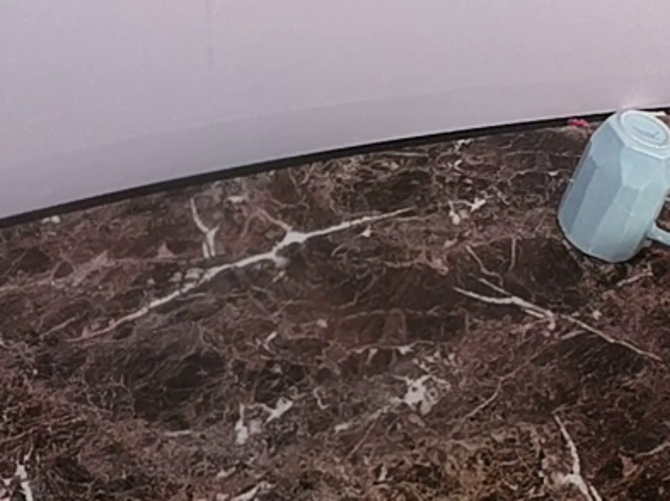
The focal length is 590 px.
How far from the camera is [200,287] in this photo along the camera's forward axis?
429 millimetres

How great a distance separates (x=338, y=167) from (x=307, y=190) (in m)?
0.040

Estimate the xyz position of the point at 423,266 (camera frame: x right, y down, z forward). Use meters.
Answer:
(0.068, 0.012, 0.448)

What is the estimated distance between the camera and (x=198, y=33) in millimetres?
435

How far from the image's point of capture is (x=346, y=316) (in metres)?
0.415

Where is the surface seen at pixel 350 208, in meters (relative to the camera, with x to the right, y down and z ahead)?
(0.013, -0.035, 0.487)

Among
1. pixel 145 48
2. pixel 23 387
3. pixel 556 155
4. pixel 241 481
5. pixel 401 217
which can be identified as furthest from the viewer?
pixel 556 155

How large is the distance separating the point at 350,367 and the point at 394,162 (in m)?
0.217

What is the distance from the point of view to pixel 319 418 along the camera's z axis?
36.2 centimetres

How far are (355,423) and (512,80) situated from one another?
385 mm

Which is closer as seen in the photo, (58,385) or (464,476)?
(464,476)

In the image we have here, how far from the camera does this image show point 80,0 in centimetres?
38.4

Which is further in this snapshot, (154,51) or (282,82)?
(282,82)

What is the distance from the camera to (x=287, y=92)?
1.646 feet

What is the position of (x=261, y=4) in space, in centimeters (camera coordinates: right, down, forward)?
(-5.9, -19.4, 43.3)

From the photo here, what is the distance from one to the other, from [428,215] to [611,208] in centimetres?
15.1

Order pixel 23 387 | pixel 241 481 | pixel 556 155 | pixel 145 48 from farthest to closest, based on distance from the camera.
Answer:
pixel 556 155, pixel 145 48, pixel 23 387, pixel 241 481

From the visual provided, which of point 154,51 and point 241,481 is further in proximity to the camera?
point 154,51

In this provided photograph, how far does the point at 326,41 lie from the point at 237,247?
0.188m

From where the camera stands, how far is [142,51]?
43.2cm

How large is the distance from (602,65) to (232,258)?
0.447 meters

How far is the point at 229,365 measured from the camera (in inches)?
15.17

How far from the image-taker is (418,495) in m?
0.328
